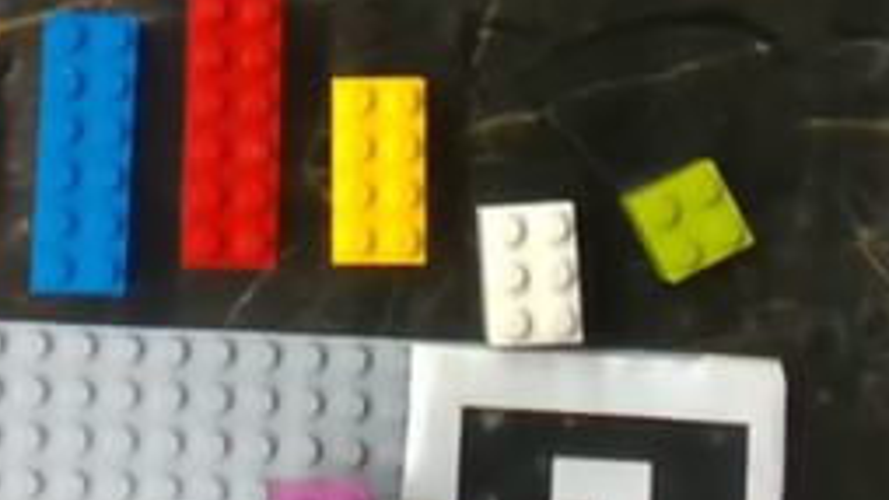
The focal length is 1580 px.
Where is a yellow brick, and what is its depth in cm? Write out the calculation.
Location: (379, 103)
Endpoints: (379, 78), (379, 263)
Size in the image = 263 - 78 = 185 px
Physical size ~ 3.2 cm
Distance = focal length * physical size / size in the image = 1580 * 3.2 / 185 = 27.3 cm
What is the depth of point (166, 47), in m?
0.280
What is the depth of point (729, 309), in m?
0.279
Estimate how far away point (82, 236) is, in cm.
27.0
